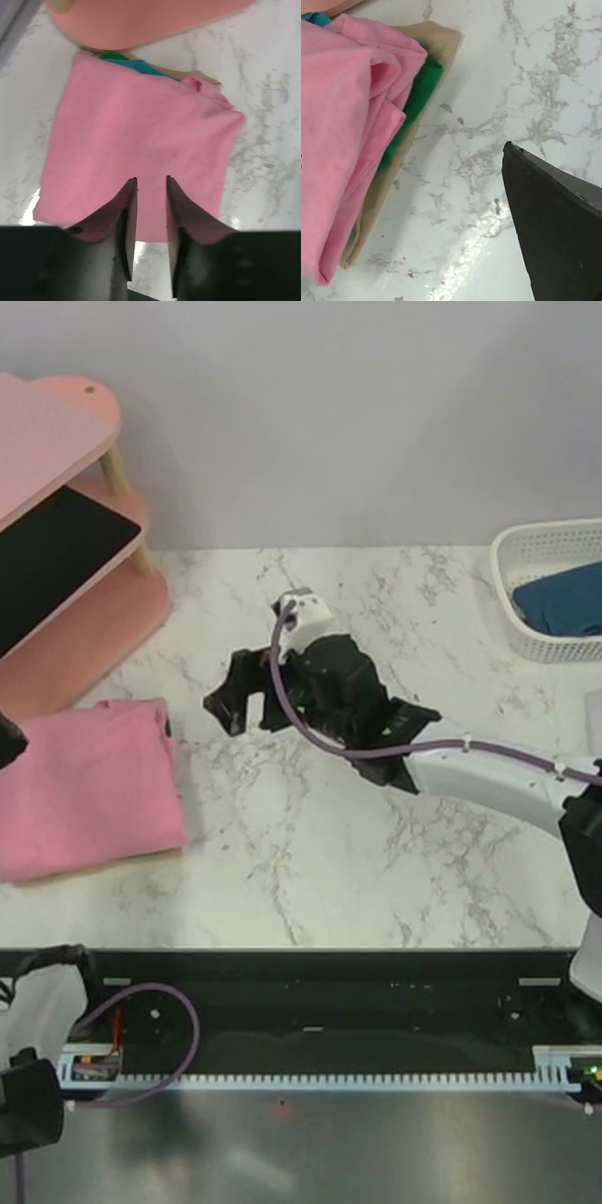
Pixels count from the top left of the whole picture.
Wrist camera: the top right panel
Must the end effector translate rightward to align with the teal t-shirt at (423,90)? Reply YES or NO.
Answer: YES
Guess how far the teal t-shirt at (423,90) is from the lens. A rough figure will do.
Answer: 36 centimetres.
